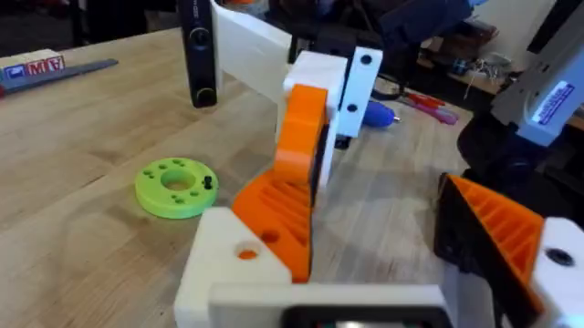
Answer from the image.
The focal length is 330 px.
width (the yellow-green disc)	87 millimeters
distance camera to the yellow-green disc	399 millimeters
